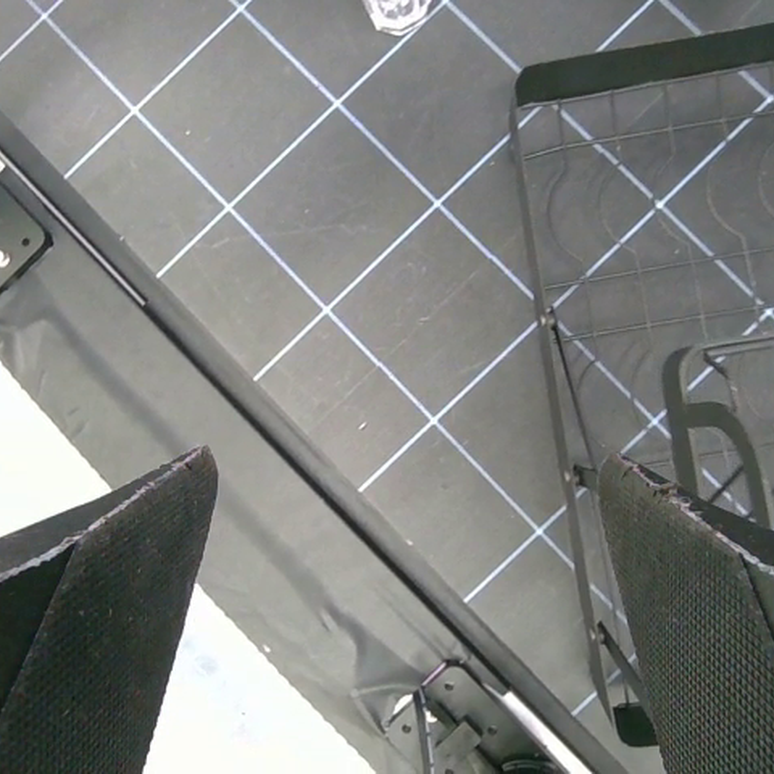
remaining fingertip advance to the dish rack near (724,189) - 302mm
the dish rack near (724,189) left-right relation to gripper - right
